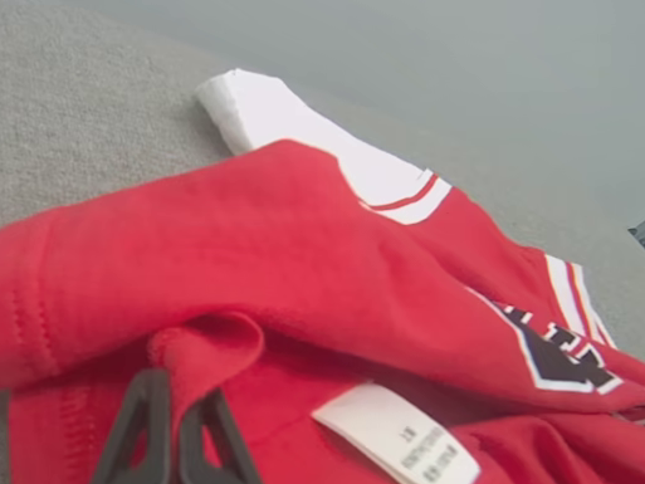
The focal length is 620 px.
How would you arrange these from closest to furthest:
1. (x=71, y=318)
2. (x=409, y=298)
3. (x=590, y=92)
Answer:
(x=71, y=318) < (x=409, y=298) < (x=590, y=92)

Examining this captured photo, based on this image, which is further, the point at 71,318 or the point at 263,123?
the point at 263,123

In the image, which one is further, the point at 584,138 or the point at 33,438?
the point at 584,138

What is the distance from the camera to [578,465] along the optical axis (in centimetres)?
19.2

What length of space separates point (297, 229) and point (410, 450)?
5.0cm

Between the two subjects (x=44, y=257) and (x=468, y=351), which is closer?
(x=44, y=257)

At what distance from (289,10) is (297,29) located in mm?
24

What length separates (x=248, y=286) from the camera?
11.9cm

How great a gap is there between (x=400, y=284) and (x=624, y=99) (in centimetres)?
87.5

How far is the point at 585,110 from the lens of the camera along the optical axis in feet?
3.002

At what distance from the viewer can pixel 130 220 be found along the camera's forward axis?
0.125 m

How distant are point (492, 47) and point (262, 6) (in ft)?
0.928

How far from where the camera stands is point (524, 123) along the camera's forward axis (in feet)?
2.941

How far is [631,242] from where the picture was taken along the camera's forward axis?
62.4 cm

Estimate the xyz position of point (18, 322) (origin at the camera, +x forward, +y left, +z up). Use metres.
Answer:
(0.105, 0.055, -0.014)

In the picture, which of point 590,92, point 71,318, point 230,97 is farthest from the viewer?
point 590,92

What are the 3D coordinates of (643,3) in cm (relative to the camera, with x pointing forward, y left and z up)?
(80.5, -35.2, 26.5)

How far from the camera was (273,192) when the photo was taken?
13.9 cm

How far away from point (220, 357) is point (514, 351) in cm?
8.8

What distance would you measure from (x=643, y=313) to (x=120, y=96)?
1.344ft

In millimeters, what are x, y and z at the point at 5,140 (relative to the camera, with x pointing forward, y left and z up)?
(190, 102, 34)

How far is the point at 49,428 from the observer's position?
4.31 inches

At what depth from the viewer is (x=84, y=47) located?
273 mm
